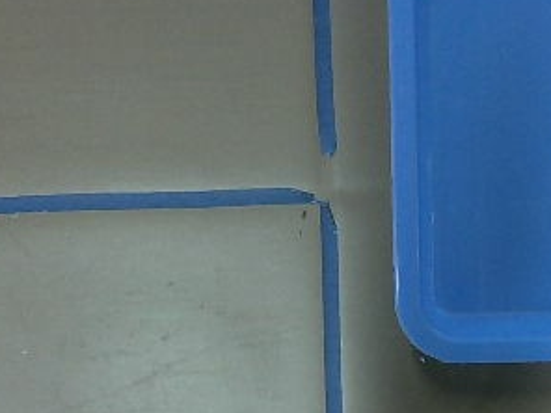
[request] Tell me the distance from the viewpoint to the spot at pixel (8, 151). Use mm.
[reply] about 533 millimeters
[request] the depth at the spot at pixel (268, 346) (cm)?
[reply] about 51.9 centimeters
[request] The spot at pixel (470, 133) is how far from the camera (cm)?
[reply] about 50.5 centimeters
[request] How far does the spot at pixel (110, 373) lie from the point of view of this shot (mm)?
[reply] about 528 millimeters
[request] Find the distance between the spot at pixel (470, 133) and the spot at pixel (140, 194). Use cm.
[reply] about 19.8 centimeters
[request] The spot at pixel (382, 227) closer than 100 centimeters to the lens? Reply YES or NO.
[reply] YES
